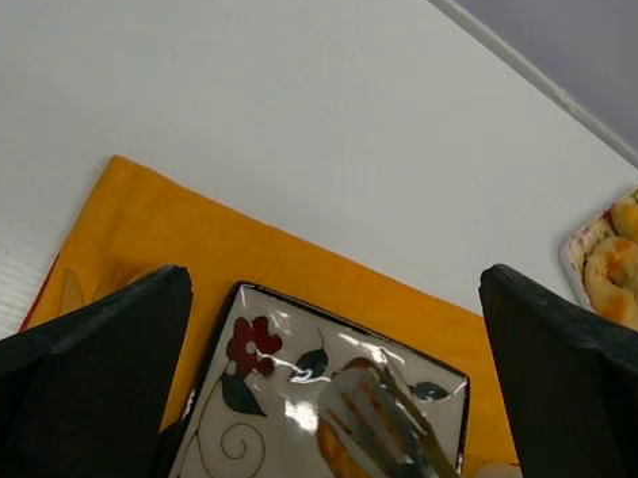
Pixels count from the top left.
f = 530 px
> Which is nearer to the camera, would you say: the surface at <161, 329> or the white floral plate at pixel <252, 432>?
the surface at <161, 329>
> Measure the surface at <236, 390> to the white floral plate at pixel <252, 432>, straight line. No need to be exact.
about 3 centimeters
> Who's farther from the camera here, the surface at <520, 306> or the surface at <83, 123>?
the surface at <83, 123>
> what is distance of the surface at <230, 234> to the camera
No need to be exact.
about 37 centimeters
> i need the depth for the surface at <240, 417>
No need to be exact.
about 34 centimeters
